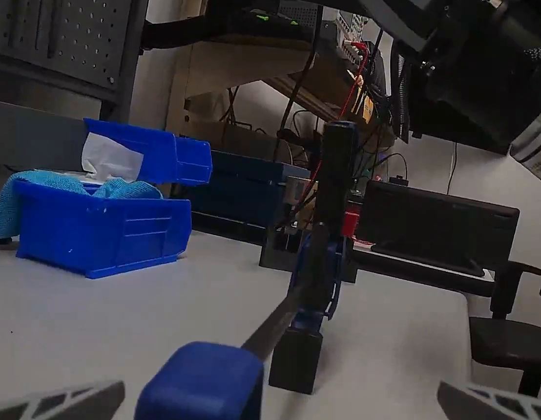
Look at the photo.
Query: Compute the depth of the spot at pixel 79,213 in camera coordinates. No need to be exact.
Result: about 17 inches
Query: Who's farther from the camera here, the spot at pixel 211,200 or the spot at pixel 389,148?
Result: the spot at pixel 389,148
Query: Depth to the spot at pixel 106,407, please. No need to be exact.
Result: about 4 inches
